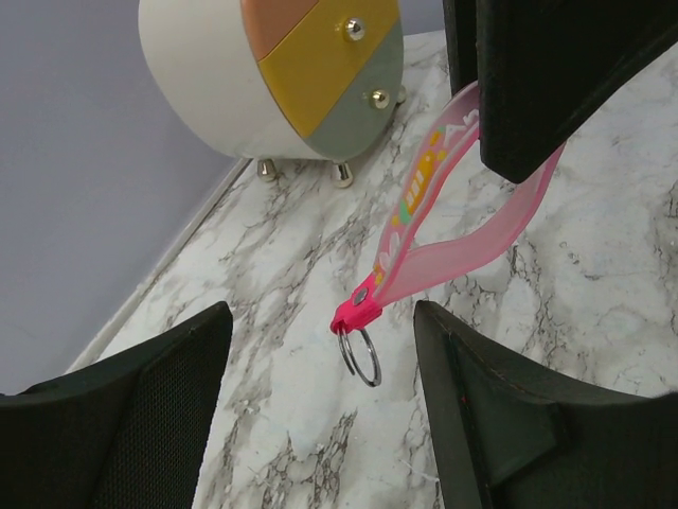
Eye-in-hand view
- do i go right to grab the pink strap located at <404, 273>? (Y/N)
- Y
